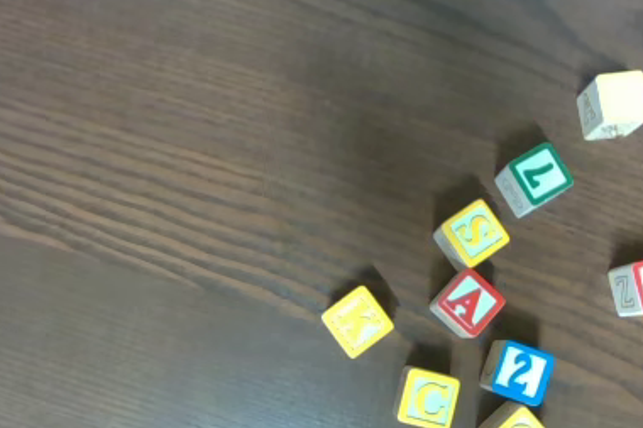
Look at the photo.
Q: Seen from the camera, in which direction would pushing the block at <613, 100> sideways never bring it nearer to the yellow cube at <357, 320>: left or right?
A: right
Q: With pixel x growing to the right, is the x of the block at <613, 100> minus the x of the yellow cube at <357, 320> positive or negative?
A: positive
